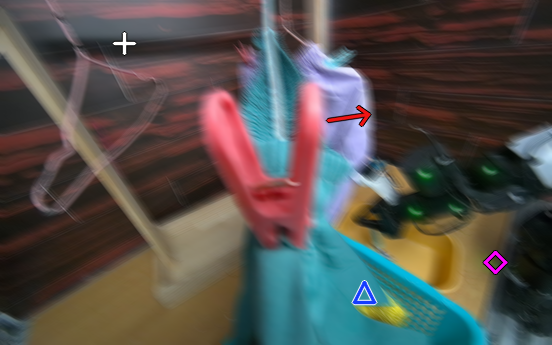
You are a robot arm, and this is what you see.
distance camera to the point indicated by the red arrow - 38.0 cm
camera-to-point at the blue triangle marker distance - 32.7 cm
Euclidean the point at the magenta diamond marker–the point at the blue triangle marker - 35.4 cm
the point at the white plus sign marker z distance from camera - 43.2 cm
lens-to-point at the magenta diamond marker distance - 43.1 cm
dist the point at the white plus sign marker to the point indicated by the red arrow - 54.9 cm
